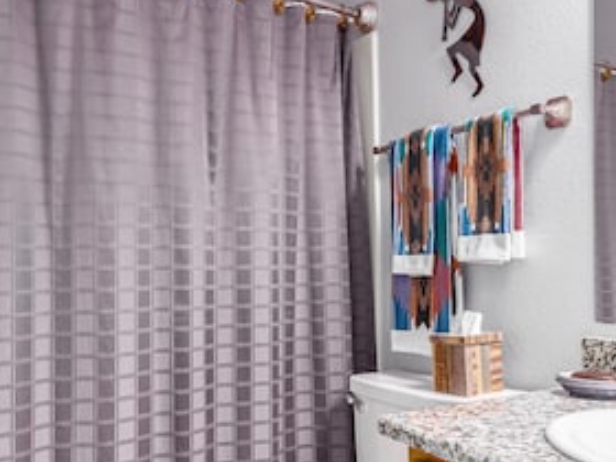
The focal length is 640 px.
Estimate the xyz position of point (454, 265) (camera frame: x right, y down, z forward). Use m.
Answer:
(0.38, 0.09, 1.65)

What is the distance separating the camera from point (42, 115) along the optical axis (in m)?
1.63

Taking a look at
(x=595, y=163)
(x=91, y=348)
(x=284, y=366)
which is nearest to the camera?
(x=595, y=163)

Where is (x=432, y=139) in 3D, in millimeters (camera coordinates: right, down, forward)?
(336, -244, 1710)

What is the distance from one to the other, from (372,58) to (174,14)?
2.10ft

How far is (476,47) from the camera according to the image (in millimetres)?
1646

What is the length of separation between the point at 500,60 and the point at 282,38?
691 mm

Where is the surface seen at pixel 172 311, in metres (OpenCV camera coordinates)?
(-0.37, 0.22, 1.73)

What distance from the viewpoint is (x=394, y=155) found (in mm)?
1856

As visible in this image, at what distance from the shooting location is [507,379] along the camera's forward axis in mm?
1555

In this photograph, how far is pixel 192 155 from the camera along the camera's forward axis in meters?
1.77

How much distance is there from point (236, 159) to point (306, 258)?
1.20 feet

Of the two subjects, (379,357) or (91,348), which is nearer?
(91,348)

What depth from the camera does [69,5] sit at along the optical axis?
64.8 inches

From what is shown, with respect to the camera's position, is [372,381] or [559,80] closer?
[559,80]

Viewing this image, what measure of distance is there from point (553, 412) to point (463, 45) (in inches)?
39.5

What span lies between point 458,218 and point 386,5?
2.60 ft

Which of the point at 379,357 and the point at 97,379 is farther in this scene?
the point at 379,357

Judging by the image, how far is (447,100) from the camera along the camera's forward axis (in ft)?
5.78

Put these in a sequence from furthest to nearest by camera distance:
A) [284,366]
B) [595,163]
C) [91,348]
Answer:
[284,366]
[91,348]
[595,163]

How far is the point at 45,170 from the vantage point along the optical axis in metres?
1.61

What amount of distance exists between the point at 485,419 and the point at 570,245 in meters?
0.54

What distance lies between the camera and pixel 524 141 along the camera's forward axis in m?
1.51
